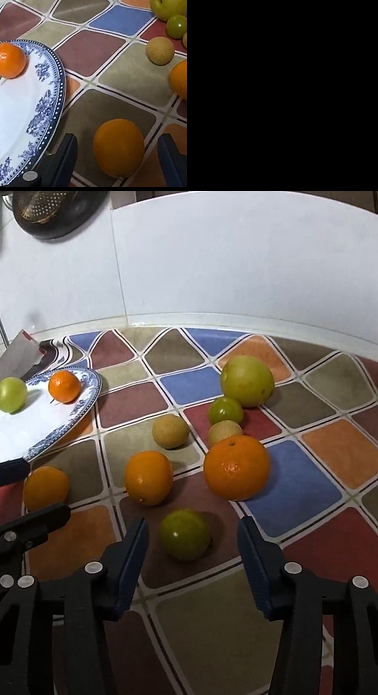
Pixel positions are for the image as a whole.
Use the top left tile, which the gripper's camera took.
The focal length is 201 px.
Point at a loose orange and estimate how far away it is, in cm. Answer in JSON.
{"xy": [118, 148], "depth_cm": 10.9}
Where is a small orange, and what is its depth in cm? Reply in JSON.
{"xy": [8, 60], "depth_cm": 17.8}
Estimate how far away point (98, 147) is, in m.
0.112
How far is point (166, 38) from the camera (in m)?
0.184
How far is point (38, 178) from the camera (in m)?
0.073
